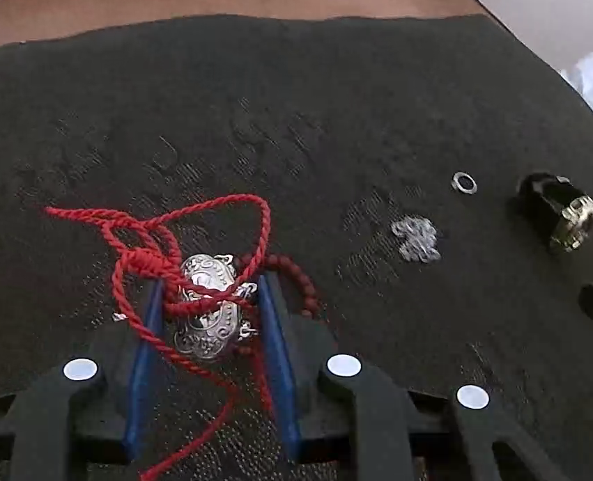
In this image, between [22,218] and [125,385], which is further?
[22,218]

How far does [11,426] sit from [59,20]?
132.0 cm

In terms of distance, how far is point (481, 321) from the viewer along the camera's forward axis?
0.856 ft

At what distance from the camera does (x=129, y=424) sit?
0.224 ft

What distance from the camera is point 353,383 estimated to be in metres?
0.081

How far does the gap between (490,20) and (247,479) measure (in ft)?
1.939

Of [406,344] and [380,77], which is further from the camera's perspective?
[380,77]

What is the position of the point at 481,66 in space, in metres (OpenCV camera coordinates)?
(0.214, -0.180, 0.416)

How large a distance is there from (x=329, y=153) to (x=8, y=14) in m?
1.311

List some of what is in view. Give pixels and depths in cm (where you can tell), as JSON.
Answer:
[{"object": "silver pendant", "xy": [208, 318], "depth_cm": 11.6}, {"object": "black watch", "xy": [557, 210], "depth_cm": 27.6}, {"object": "silver chain", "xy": [415, 240]}, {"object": "dark mat", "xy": [344, 120], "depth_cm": 32.7}, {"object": "ring", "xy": [464, 182]}]

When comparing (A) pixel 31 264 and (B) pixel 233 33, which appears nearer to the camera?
(A) pixel 31 264

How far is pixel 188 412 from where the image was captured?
0.664 ft

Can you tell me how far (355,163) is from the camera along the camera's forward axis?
305 mm

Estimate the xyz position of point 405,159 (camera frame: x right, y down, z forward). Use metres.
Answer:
(0.086, -0.060, 0.318)

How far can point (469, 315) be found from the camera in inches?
10.32

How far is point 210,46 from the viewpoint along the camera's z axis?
34.5 cm

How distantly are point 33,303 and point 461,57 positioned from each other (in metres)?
0.458

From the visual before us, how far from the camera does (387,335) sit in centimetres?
24.5
